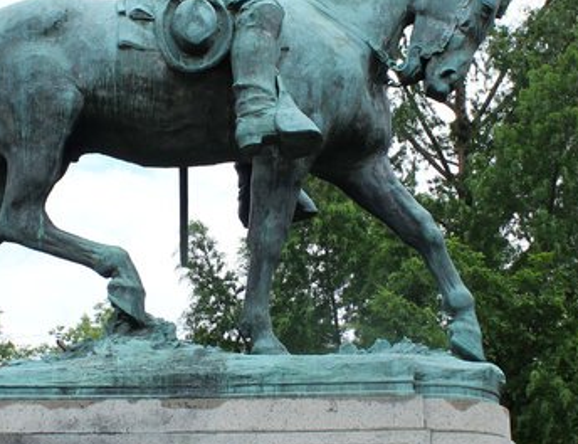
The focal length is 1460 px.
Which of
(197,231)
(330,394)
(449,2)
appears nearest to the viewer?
(330,394)

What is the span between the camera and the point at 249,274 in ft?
29.2

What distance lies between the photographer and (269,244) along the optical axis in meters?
8.92

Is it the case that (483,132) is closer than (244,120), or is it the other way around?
(244,120)

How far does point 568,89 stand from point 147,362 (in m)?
15.2

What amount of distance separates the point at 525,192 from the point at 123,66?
14.5 metres

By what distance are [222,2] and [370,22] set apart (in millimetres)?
1075

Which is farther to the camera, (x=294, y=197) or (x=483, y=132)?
(x=483, y=132)

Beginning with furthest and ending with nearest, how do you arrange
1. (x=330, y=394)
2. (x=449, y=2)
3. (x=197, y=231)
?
(x=197, y=231)
(x=449, y=2)
(x=330, y=394)

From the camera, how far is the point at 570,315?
2108 cm

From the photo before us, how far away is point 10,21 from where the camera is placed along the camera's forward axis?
8.97 m

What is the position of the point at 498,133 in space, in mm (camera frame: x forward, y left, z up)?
(22549, -3187, 1343)

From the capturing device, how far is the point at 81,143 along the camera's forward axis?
9.22 m

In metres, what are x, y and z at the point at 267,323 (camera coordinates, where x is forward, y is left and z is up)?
(8.78, 0.13, -0.61)

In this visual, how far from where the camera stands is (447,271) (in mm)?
9233

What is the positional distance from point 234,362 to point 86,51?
2.19m

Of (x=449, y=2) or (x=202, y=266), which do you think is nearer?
(x=449, y=2)

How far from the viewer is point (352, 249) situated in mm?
22261

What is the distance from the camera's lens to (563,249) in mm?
22129

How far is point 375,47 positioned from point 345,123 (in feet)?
1.93

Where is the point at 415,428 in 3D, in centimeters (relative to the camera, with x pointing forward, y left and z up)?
(792, -69, -111)

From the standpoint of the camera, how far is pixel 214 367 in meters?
8.05

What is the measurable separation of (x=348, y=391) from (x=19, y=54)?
9.48ft
